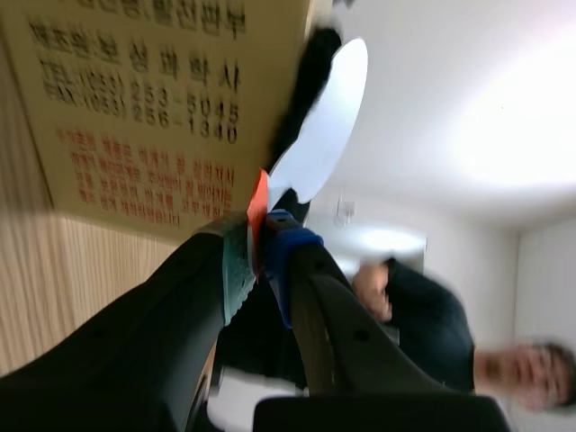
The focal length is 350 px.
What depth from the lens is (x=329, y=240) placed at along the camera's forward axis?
96.87 inches

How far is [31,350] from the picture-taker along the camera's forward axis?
0.563 ft

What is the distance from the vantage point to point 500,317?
2.241 meters

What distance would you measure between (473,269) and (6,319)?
2.564 metres

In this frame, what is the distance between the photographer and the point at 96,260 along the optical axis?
0.208 meters

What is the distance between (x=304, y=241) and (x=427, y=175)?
80.78 inches

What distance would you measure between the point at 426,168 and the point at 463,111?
1.706 ft

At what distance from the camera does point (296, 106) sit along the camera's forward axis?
0.368 ft

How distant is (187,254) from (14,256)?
0.364 feet

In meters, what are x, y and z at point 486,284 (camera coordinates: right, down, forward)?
(1.267, 0.468, 2.294)

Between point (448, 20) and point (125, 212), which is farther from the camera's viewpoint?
point (448, 20)

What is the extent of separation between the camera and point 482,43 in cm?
113.1

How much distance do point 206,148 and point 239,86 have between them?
0.026m

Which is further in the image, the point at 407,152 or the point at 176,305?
the point at 407,152

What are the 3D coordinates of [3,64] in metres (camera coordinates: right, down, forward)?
(-0.100, -0.052, 0.120)

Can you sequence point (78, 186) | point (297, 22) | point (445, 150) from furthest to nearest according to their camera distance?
point (445, 150) > point (78, 186) > point (297, 22)

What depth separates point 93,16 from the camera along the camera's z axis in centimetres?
10.6

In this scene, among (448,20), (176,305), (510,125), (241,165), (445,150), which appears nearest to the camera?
(176,305)

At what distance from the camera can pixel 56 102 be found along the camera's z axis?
126mm

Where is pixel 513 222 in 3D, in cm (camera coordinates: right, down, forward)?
(140.7, 5.8, 223.1)

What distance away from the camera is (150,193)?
14.2 centimetres

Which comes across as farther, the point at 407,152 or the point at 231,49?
the point at 407,152

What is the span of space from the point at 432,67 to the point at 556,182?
0.971 meters
